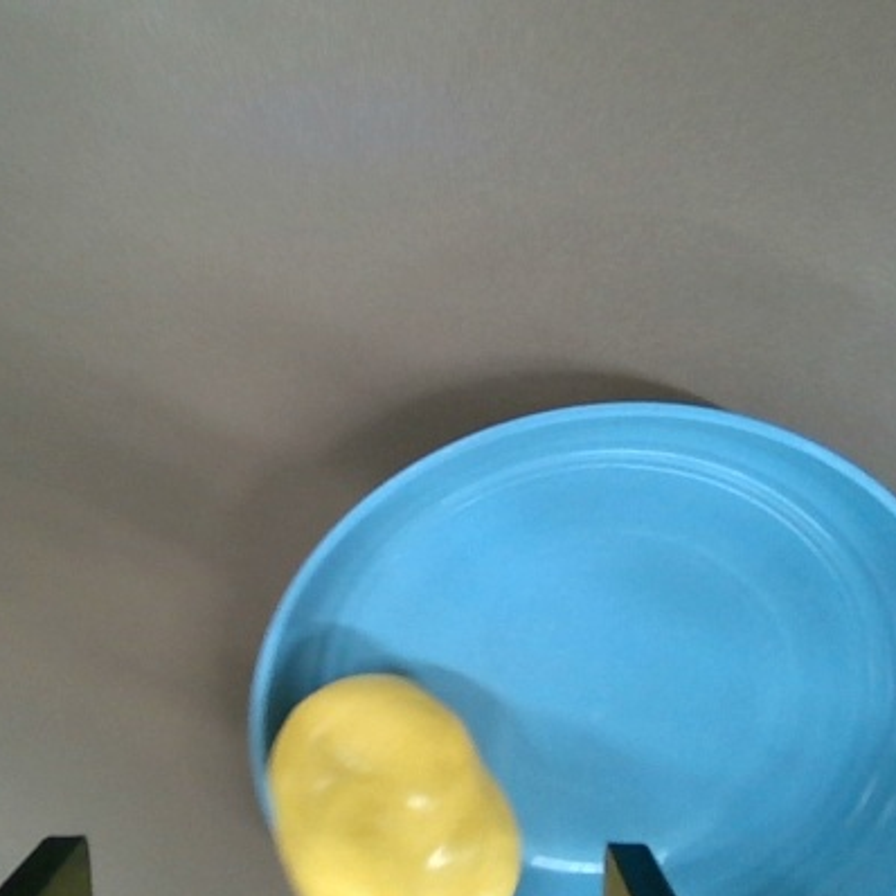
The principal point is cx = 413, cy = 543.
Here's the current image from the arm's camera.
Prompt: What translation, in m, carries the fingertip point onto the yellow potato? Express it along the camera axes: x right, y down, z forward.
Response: (0.006, 0.008, 0.053)

